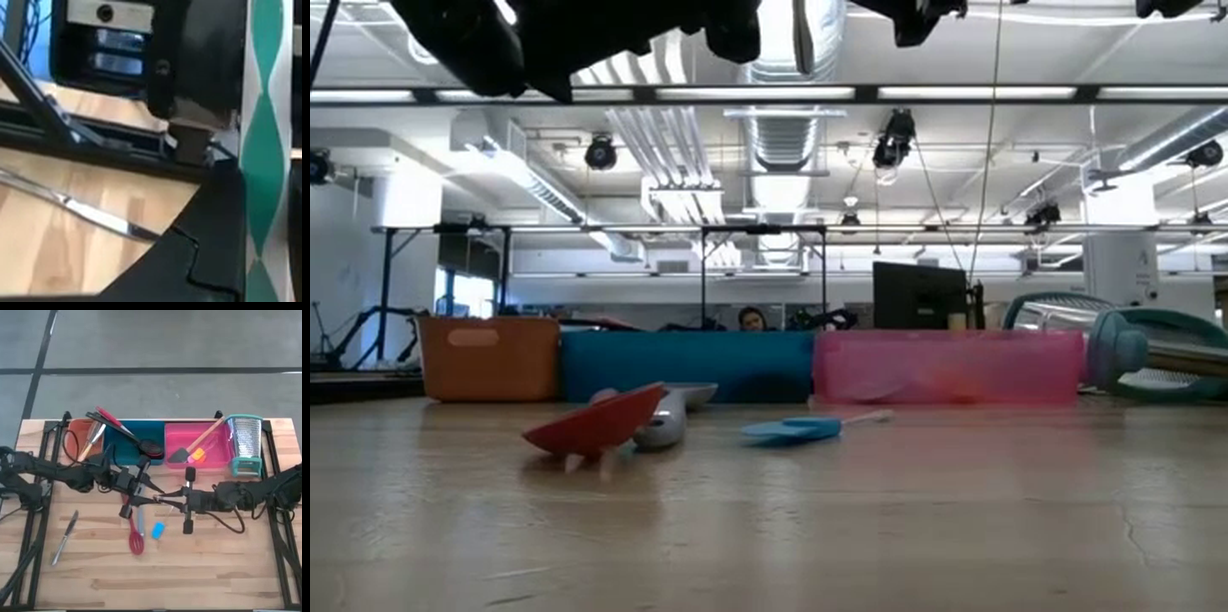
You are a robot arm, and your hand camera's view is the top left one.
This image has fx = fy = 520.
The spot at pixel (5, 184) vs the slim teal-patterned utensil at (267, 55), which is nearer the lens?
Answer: the slim teal-patterned utensil at (267, 55)
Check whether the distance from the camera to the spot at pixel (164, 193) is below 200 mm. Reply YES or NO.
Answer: NO
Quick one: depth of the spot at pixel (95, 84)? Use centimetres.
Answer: 18.6 cm
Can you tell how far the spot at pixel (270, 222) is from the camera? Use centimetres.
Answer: 9.5 cm
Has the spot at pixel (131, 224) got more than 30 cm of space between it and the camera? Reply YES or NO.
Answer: YES
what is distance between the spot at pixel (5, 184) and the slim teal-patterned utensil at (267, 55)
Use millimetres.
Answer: 480 mm
